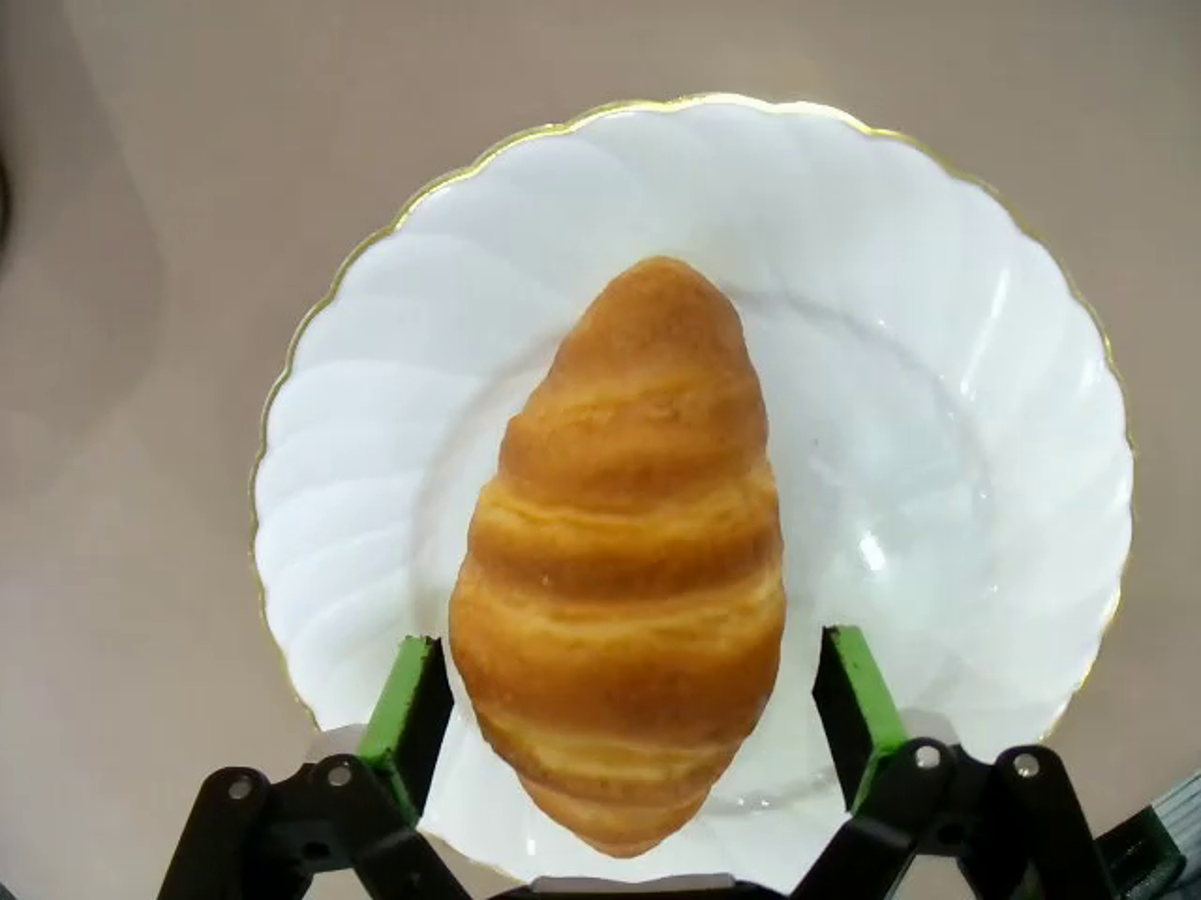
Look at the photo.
Prompt: Does the bread located at (620, 544) measure wider than 5 cm across?
Response: yes

Prompt: If I drew a straight line from the white plate located at (976, 375) to the bread located at (620, 544), how long would it be?
Response: 8.6 cm or so.

